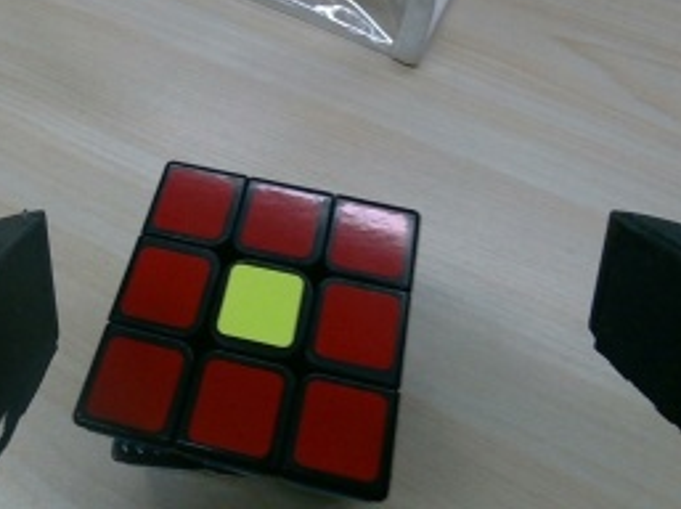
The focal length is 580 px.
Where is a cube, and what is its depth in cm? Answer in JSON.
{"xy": [261, 324], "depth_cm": 10.9}
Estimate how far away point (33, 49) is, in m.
0.216
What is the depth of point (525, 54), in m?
0.216
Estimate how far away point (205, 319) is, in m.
0.111
